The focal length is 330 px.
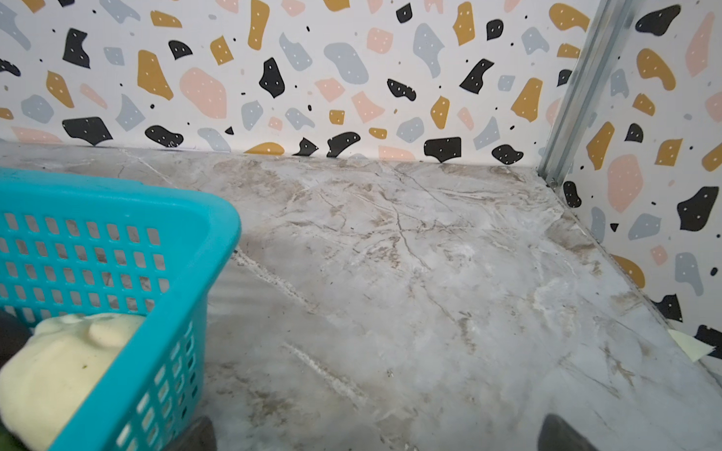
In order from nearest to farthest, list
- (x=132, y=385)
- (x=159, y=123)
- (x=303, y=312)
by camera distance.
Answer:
(x=132, y=385)
(x=303, y=312)
(x=159, y=123)

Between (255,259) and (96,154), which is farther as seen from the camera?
(96,154)

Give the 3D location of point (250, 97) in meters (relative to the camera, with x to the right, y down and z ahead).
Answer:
(-0.147, -0.159, 0.461)

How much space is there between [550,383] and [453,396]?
0.069 metres

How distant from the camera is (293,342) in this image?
22.7cm

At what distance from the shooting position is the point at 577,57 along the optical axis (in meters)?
0.428

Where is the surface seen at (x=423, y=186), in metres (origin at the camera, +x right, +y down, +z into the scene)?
(0.078, -0.044, 0.407)

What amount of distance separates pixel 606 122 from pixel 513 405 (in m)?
0.385

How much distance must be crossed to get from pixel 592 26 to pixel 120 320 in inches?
21.56

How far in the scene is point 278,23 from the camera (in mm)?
415

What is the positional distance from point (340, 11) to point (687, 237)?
0.436 meters

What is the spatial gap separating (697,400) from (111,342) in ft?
1.126

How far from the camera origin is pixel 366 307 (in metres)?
0.254

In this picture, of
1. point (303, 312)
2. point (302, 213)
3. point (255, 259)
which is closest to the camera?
point (303, 312)

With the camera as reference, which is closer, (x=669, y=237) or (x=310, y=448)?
(x=310, y=448)

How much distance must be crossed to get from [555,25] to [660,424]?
41.7 centimetres

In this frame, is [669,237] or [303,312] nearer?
[303,312]

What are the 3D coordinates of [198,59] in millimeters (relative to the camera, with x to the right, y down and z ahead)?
(-204, -195, 437)

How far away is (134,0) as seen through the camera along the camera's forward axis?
40.5cm

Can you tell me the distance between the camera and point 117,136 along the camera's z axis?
488mm

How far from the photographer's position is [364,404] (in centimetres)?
19.4

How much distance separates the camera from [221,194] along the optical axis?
0.374 metres

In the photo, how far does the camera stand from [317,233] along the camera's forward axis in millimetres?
324
